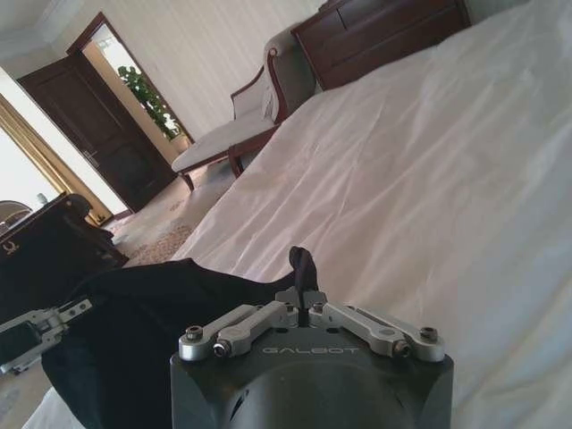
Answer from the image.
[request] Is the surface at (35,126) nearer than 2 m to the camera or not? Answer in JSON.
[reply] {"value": false}
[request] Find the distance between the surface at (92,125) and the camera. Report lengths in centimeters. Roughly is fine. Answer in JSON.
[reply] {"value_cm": 443}
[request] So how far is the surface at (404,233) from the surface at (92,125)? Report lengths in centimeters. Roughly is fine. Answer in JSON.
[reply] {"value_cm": 487}
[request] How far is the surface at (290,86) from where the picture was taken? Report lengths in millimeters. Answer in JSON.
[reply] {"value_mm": 2926}
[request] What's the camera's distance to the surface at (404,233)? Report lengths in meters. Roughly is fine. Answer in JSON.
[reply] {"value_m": 0.48}
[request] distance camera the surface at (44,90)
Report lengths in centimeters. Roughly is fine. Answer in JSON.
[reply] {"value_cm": 408}
